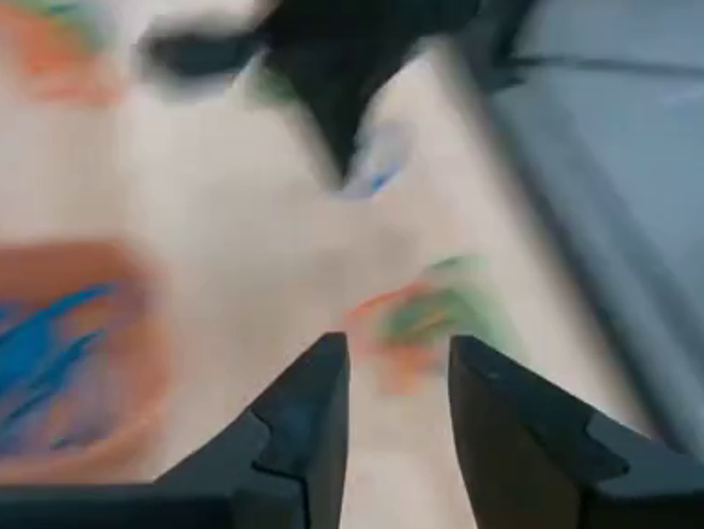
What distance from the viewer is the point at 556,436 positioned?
0.230ft

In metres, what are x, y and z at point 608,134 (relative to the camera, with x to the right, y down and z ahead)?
(0.970, -0.492, 2.247)

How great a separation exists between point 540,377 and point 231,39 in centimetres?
22.3

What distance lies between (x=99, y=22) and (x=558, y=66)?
7.584 feet

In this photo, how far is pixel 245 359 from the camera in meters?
0.34

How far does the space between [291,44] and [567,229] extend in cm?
27.1

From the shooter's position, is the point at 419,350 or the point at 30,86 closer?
the point at 419,350

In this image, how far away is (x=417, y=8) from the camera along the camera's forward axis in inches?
9.26

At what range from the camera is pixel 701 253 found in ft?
6.48

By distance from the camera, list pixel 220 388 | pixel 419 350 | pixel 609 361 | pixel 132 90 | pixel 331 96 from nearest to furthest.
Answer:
pixel 331 96
pixel 220 388
pixel 419 350
pixel 609 361
pixel 132 90

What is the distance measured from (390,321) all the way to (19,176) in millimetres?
252

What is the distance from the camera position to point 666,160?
224.6cm

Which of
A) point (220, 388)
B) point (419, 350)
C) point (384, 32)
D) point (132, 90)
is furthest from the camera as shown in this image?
point (132, 90)

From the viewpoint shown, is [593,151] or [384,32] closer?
[384,32]

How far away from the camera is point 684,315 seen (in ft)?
5.88

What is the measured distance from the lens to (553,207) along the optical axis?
46.5 centimetres

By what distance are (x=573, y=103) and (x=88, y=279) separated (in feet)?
7.61

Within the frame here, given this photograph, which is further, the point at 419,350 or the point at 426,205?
the point at 426,205

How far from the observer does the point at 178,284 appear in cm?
35.7

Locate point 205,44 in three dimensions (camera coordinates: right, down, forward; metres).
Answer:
(-0.063, -0.095, 0.255)

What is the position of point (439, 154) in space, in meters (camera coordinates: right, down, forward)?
(0.073, -0.091, 0.493)

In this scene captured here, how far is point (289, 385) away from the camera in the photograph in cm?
8.2

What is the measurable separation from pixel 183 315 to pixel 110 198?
97mm
